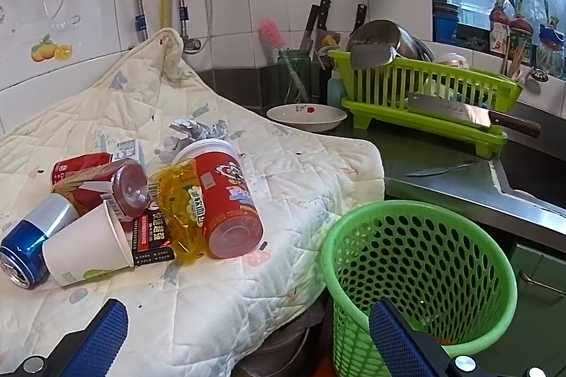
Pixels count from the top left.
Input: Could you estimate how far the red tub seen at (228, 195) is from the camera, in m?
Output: 0.293
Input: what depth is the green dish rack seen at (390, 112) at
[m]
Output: 0.565
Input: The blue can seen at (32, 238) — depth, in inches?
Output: 10.7
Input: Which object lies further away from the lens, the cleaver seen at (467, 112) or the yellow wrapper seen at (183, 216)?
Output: cleaver
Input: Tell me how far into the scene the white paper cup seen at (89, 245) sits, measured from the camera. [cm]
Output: 26.5
